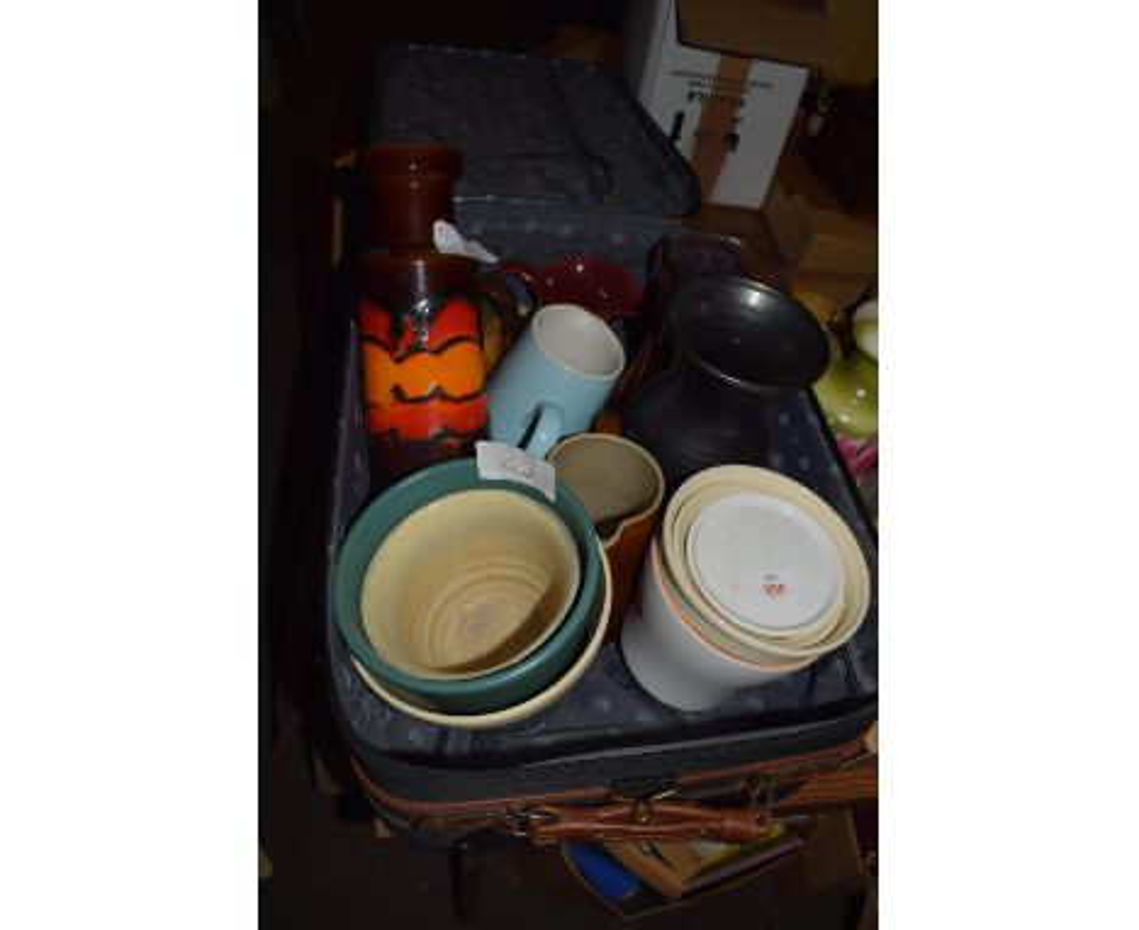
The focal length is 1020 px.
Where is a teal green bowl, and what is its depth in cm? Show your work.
Pixel: (478, 685)
Endpoints: (346, 536), (575, 653)
Size in the image = √((575 − 346)² + (653 − 536)²) = 257 px
Physical size ≈ 17.5 cm
Depth = focal length × physical size / size in the image = 1020 × 17.5 / 257 = 69.5 cm
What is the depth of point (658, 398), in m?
0.859
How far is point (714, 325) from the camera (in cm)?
86.9
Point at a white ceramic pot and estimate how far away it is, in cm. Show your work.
Pixel: (682, 651)
Endpoints: (631, 607), (733, 690)
Size in the image = √((733 − 631)² + (690 − 607)²) = 132 px
Physical size ≈ 10.0 cm
Depth = focal length × physical size / size in the image = 1020 × 10.0 / 132 = 77.3 cm
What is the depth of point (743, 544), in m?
0.762
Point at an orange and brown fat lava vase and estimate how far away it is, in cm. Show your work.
Pixel: (419, 361)
Endpoints: (419, 254), (422, 466)
Size in the image = √((422 − 419)² + (466 − 254)²) = 212 px
Physical size ≈ 16.6 cm
Depth = focal length × physical size / size in the image = 1020 × 16.6 / 212 = 79.9 cm
